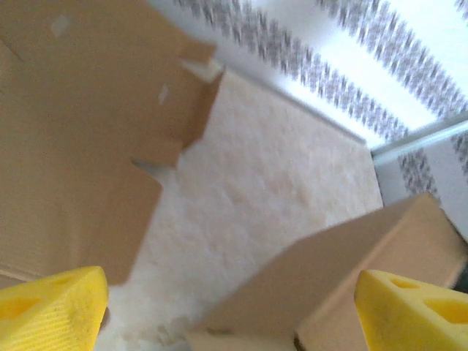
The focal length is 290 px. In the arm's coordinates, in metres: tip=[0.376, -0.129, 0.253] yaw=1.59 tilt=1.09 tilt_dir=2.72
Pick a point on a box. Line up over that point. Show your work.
Box: at (296, 306)
Going straight down, the gripper lands at: (63, 308)
Offset right in the picture: about 0.064 m
Offset up in the picture: about -0.004 m
Picture right, in the arm's axes = (cos(yaw), sin(yaw)) = (cos(1.59), sin(1.59)) = (-0.019, 1.000)
Picture up, in the arm's axes = (-sin(yaw), cos(yaw)) = (-1.000, -0.019)
Move = offset right * picture right + offset up * picture up = 0.064 * (-0.019, 1.000) + (-0.004) * (-1.000, -0.019) = (0.003, 0.064) m
Goal = tip + move = (0.376, -0.129) + (0.003, 0.064) = (0.379, -0.065) m
Length of the move = sqrt(0.003^2 + 0.064^2) = 0.064 m
Lined up before moving (within 0.02 m)? 0.064 >= 0.02, so no
